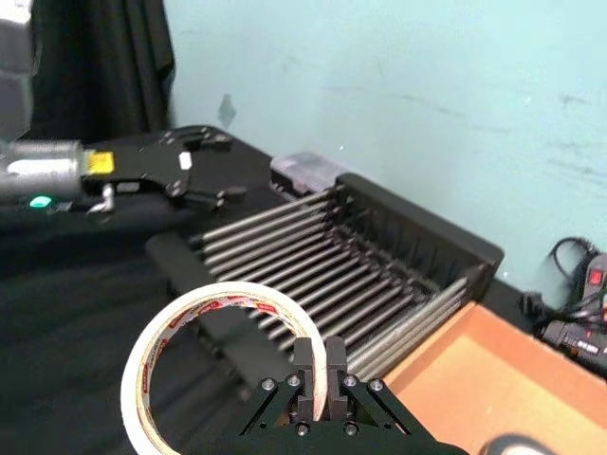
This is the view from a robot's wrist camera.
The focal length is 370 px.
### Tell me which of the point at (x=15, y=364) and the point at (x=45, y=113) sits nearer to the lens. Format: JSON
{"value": "point at (x=15, y=364)"}

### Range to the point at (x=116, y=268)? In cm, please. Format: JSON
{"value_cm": 43.7}

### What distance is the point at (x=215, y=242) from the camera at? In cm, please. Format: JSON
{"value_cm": 38.3}

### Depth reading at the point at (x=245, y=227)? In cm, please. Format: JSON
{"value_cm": 41.1}

